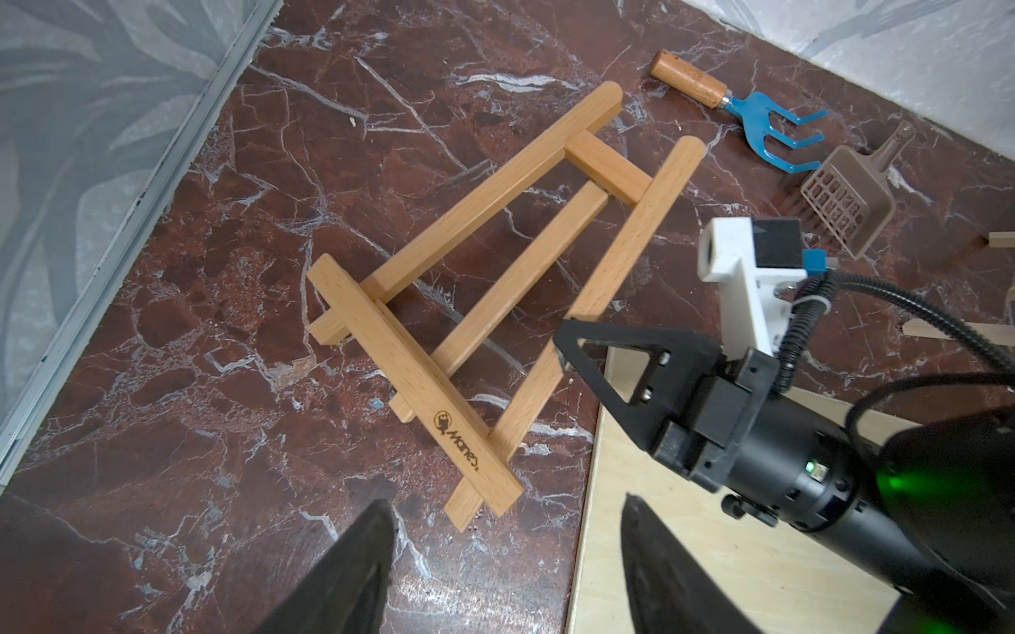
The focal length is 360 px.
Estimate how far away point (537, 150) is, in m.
0.25
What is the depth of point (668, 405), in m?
0.19
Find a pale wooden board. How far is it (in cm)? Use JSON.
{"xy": [794, 586], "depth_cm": 29.4}
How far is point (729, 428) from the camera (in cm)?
15.9
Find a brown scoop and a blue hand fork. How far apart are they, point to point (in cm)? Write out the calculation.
Brown scoop: pixel (847, 192), depth ≈ 38.8 cm
Blue hand fork: pixel (752, 109), depth ≈ 38.2 cm
Offset in the image plane ≈ 13.6 cm
Depth offset = 38.8 − 38.2 = 0.6 cm
Distance = √(offset in the image plane² + depth offset²) = √(13.6² + 0.6²) = 13.6 cm
